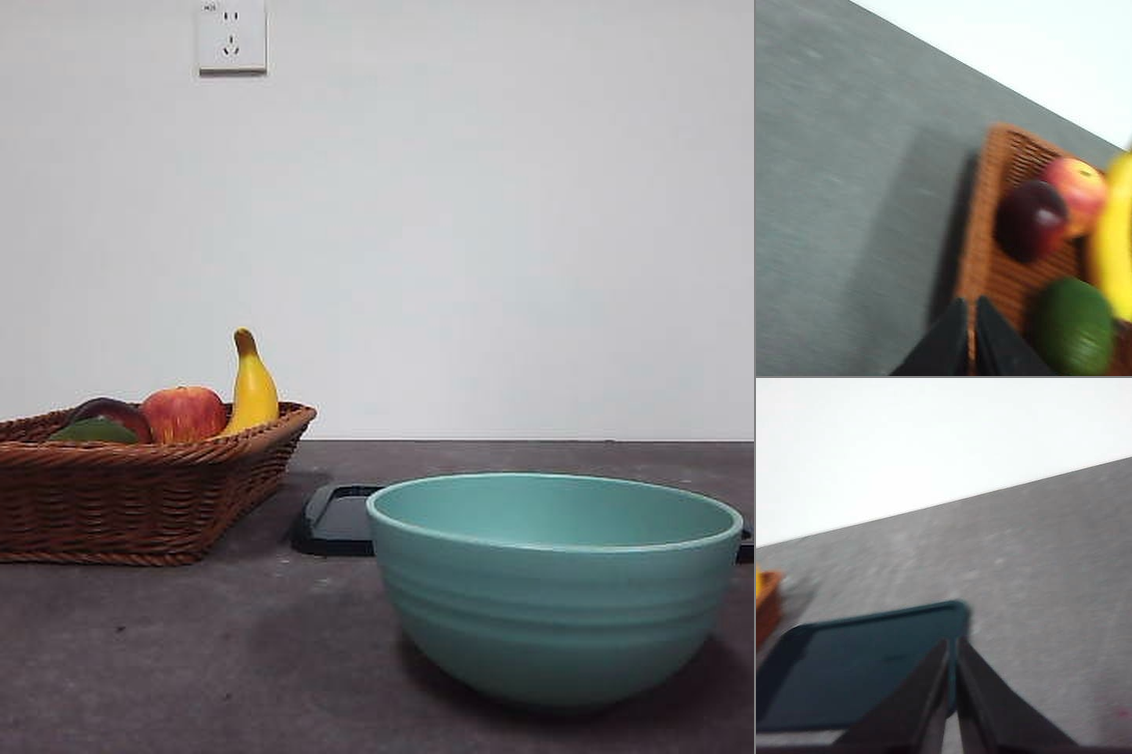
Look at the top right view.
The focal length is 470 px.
Question: Relative to the TCP, is the banana at (1116,238) off to the right?
A: Yes B: No
Answer: A

Question: how far forward along the gripper's pointing direction is the red apple at (1079,189) relative to the finger tips
A: 155 millimetres B: 284 millimetres
Answer: B

Question: Along the line the hand is pointing, how far ahead of the fingertips does the banana at (1116,238) lie?
A: 276 millimetres B: 185 millimetres C: 83 millimetres D: 124 millimetres
Answer: A

